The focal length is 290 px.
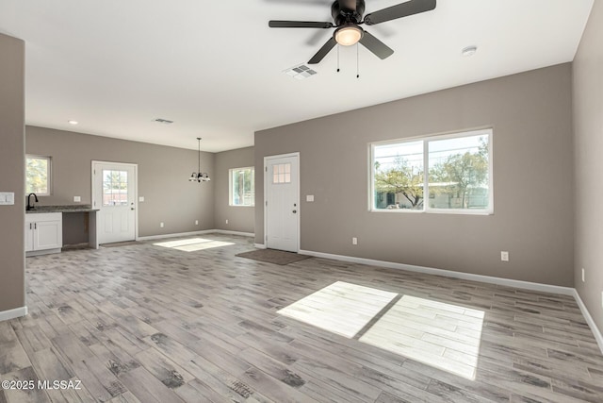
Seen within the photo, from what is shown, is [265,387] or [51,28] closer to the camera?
[265,387]

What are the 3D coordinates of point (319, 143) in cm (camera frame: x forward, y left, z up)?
(579, -37, 115)

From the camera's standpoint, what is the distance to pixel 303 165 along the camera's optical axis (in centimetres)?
605

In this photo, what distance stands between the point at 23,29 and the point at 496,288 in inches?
234

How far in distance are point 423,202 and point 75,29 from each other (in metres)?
4.80

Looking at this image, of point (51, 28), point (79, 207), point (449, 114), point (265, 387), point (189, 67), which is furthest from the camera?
point (79, 207)

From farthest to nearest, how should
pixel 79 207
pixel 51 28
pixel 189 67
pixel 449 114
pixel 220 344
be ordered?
1. pixel 79 207
2. pixel 449 114
3. pixel 189 67
4. pixel 51 28
5. pixel 220 344

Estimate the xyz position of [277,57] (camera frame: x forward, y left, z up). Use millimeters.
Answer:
(3369, 279, 1673)

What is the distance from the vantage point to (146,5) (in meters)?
2.45

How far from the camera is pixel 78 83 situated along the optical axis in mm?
4055

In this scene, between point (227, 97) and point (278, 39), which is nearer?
point (278, 39)

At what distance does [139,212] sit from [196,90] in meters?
5.23

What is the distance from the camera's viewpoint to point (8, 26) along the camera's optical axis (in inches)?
108

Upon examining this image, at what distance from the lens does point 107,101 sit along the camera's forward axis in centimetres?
480

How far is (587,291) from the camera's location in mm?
2809

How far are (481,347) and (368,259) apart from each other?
113 inches

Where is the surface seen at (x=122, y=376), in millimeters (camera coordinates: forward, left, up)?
(1903, 1171, -1143)

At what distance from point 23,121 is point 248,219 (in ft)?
20.7

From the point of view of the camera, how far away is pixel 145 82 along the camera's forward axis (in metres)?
4.06

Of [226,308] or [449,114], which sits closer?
[226,308]

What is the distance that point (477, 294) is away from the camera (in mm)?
3496

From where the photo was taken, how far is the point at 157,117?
19.0ft

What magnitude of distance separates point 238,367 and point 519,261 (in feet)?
12.2
